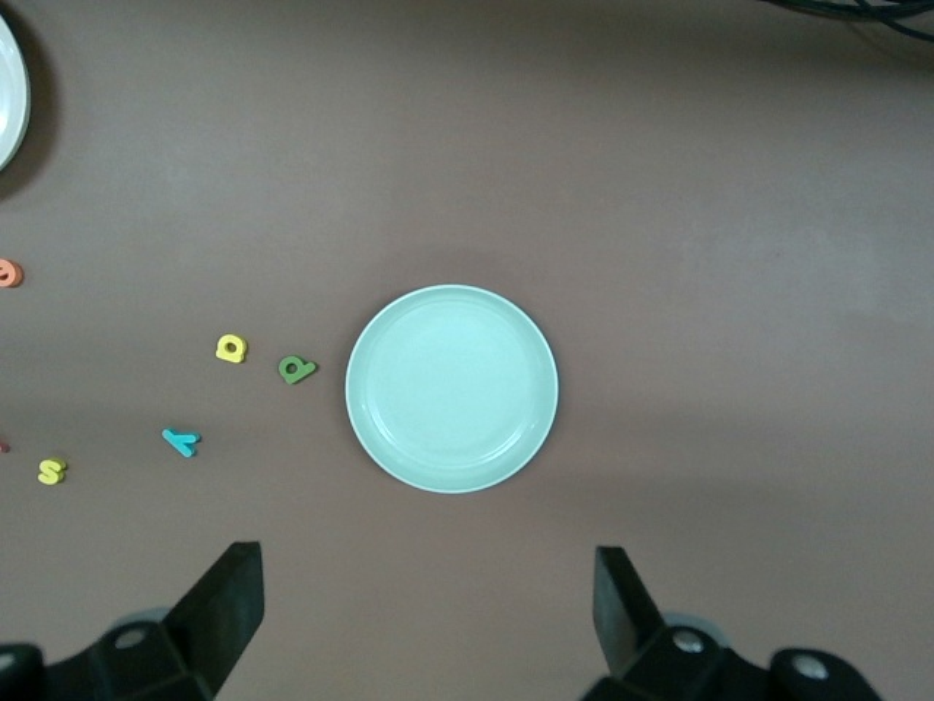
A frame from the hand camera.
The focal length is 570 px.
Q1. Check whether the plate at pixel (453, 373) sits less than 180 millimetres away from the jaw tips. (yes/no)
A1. No

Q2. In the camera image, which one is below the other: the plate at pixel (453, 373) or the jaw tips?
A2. The jaw tips

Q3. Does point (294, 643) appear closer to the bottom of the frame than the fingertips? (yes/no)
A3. Yes

